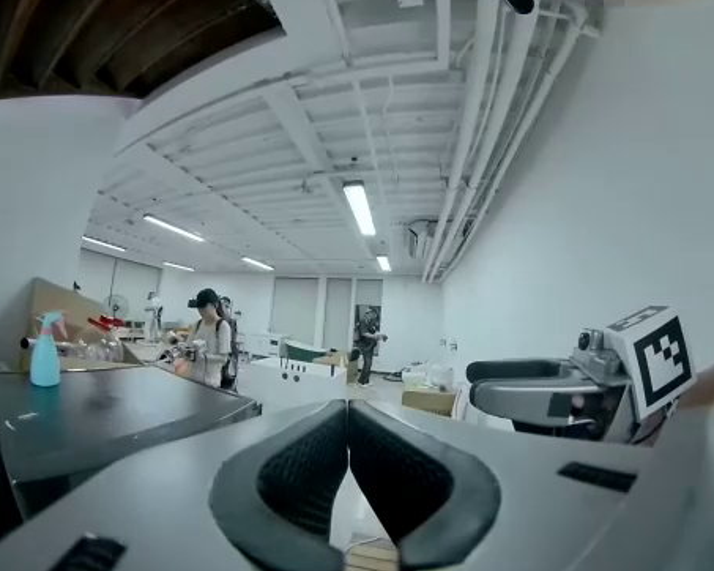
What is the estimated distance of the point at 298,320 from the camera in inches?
188.27

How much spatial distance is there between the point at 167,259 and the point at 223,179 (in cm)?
283.0

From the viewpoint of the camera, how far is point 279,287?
4.91 metres

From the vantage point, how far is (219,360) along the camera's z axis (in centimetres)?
162.0

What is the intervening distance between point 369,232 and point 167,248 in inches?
159.01

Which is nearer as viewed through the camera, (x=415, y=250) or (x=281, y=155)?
(x=281, y=155)

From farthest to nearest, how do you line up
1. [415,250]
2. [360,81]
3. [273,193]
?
[415,250] → [273,193] → [360,81]

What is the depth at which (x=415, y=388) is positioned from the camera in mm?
2746

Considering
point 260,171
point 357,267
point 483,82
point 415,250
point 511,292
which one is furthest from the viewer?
point 357,267

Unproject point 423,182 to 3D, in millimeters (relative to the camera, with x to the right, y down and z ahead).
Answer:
(719, -1112, 2409)

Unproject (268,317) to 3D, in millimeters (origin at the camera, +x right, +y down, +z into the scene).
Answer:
(-1843, 682, 4765)

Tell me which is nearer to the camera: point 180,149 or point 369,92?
point 369,92

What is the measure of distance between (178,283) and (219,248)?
1429 millimetres

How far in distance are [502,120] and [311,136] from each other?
1376mm

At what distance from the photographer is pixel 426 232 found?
10.950 feet

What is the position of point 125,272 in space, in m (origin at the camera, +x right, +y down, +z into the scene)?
(-4.748, -0.266, 3.681)

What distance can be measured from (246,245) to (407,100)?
399.3 cm

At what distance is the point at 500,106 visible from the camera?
1.00 m

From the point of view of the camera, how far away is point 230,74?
3.187 ft

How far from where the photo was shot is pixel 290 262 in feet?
15.27

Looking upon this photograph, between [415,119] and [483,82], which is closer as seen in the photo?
[483,82]

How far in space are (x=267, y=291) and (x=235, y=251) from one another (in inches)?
42.17

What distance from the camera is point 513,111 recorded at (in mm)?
1264
